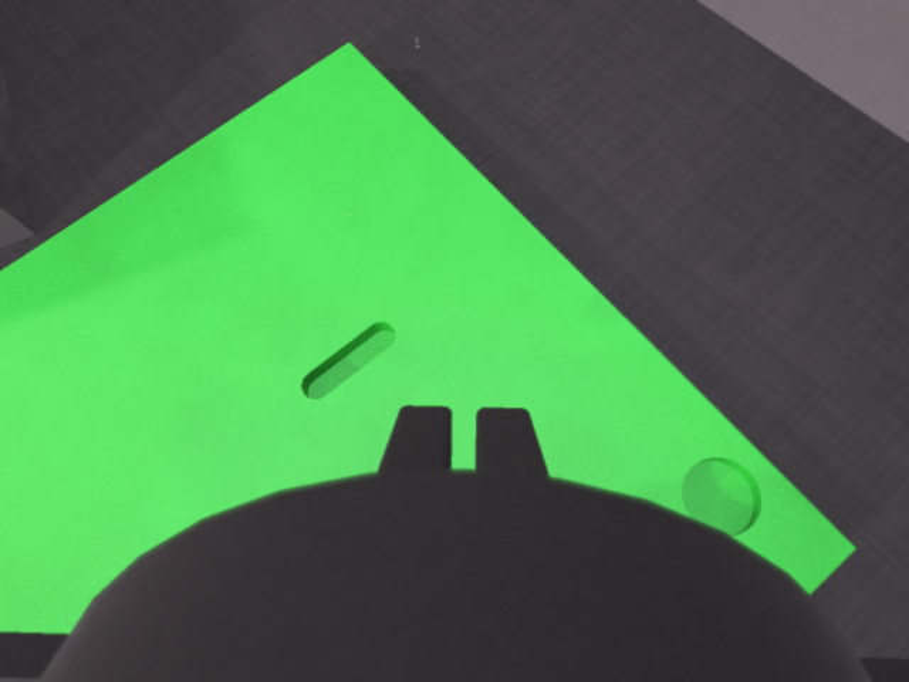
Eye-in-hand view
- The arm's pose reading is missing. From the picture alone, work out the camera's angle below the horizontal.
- 70°
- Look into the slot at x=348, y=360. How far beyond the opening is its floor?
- 0.6 centimeters
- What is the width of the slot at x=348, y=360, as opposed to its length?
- 0.7 centimeters
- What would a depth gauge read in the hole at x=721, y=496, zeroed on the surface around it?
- 0.4 centimeters
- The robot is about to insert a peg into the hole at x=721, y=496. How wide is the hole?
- 1.6 centimeters
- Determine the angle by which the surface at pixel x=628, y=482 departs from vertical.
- 90°
